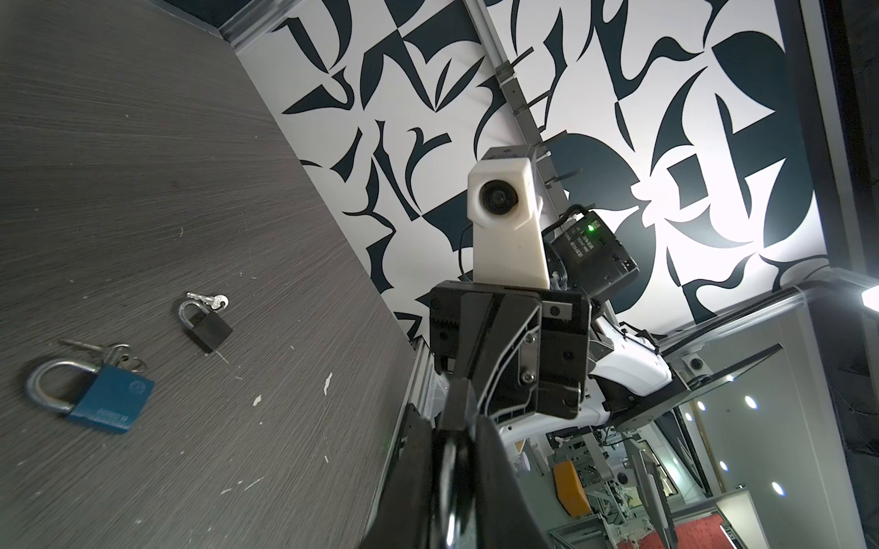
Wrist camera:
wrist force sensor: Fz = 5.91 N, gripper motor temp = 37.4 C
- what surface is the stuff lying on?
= Dark wood-grain tabletop
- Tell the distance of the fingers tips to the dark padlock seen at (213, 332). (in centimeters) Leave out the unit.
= 32.1
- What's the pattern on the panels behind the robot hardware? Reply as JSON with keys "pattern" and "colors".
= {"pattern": "abstract curved shapes", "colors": ["white", "dark blue-grey"]}
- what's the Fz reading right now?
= Fz reads 5.91 N.
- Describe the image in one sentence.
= A wrist camera view shows a blue padlock and a smaller dark padlock, both with keys, on a table, with another robot arm or gripper assembly and patterned panels behind.
